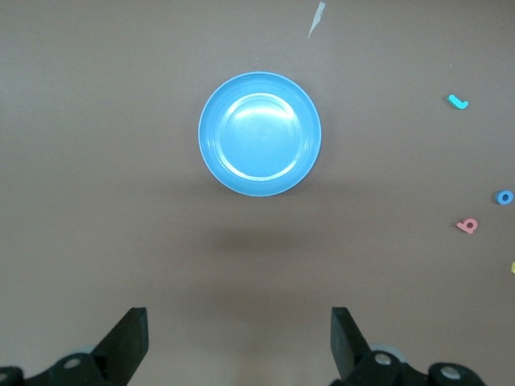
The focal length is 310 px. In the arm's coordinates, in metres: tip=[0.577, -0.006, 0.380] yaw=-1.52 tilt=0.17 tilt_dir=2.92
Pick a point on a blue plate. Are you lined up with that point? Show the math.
Blue plate: at (260, 132)
Where the gripper would land: (263, 177)
Offset right in the image ~ -0.004 m
Offset up in the image ~ 0.075 m
Image right, in the arm's axes = (cos(yaw), sin(yaw)) = (cos(-1.52), sin(-1.52)) = (0.051, -0.999)
Image up, in the arm's axes = (-sin(yaw), cos(yaw)) = (0.999, 0.051)
Move = offset right * image right + offset up * image up = -0.004 * (0.051, -0.999) + 0.075 * (0.999, 0.051) = (0.075, 0.008) m
Goal = tip + move = (0.577, -0.006) + (0.075, 0.008) = (0.652, 0.002) m
Distance to move = sqrt(0.075**2 + 0.008**2) = 0.075 m
Lined up (within 0.02 m)? 0.075 >= 0.02, so no
